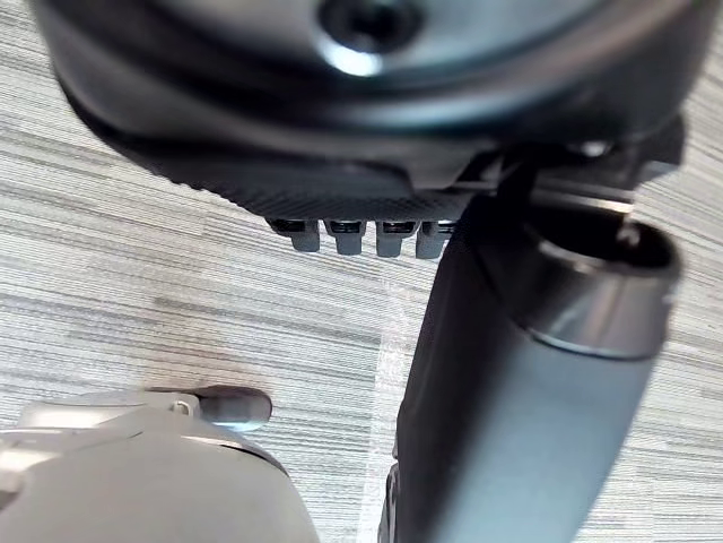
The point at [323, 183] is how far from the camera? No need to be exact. About 7 centimetres.
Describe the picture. A close view looks past black and grey mechanical parts, including a row of four small dark tips, toward a streaked grey floor with a smooth pale object in the lower left corner.
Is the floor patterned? Yes, the floor has a pattern of fine streaks.
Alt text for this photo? Dark robotic parts seen close up above a streaky grey floor, with a pale rounded object at the lower left.
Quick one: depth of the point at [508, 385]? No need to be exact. About 5 centimetres.
